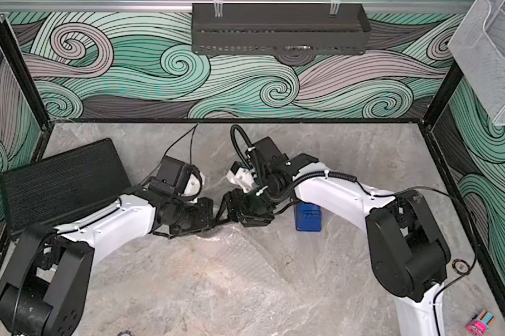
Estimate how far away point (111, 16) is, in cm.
102.1
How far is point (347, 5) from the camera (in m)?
0.95
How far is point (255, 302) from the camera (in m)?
0.88
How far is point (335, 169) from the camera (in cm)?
111.7
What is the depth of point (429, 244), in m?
0.56
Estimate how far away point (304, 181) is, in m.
0.68
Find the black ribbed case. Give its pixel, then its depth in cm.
(35, 196), 99.6 cm
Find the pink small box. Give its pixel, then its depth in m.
(477, 326), 0.821 m
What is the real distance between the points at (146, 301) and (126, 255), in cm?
12.2
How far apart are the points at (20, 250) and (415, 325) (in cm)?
55.2
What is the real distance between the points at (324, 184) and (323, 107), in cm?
63.8
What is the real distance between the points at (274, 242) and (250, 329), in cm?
21.2
